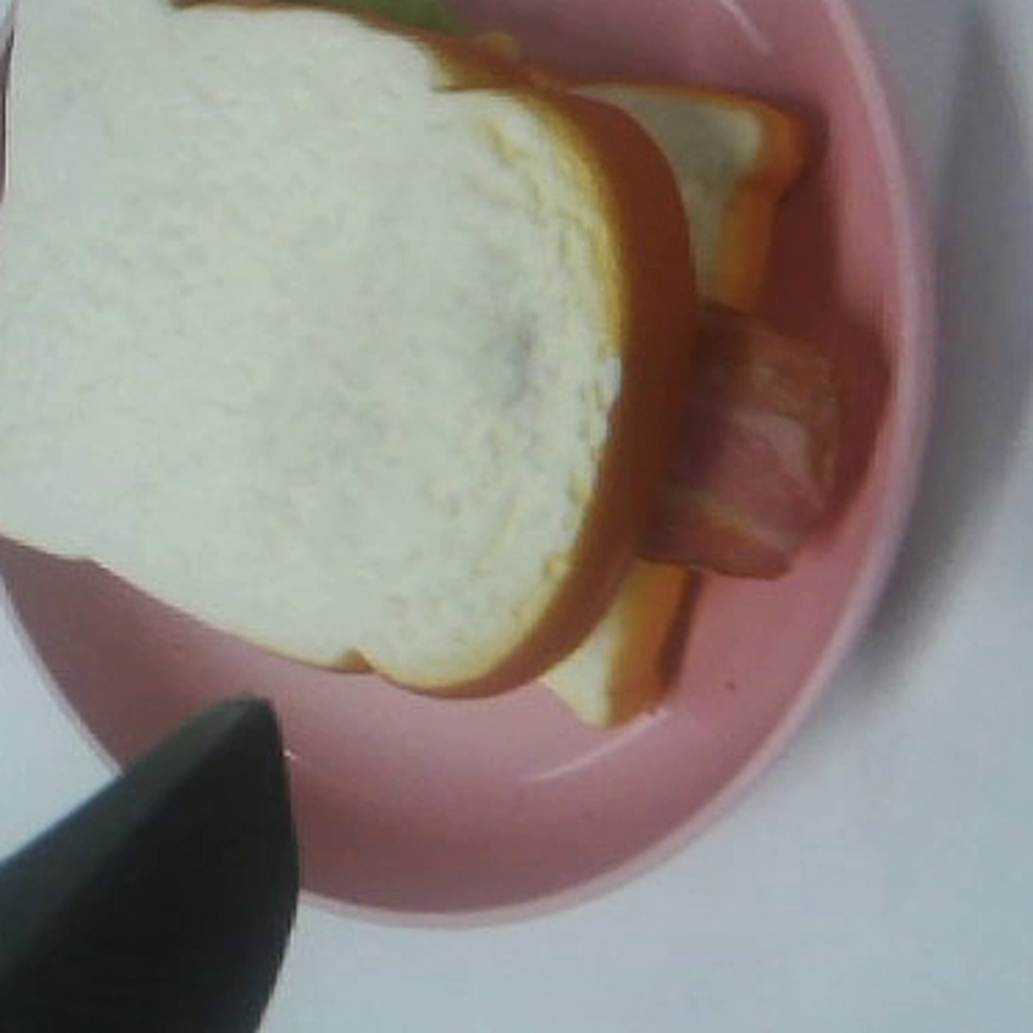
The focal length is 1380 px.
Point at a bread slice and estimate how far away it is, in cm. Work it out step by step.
Pixel: (339, 303)
Edge pixels: (228, 630), (396, 27)
Apparent size = sqrt((396 - 228)^2 + (630 - 27)^2) = 626 px
Physical size ≈ 10.1 cm
Distance = focal length * physical size / apparent size = 1380 * 10.1 / 626 = 22.3 cm
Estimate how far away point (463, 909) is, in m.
0.243
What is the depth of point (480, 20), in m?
0.257
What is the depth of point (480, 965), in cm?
27.9
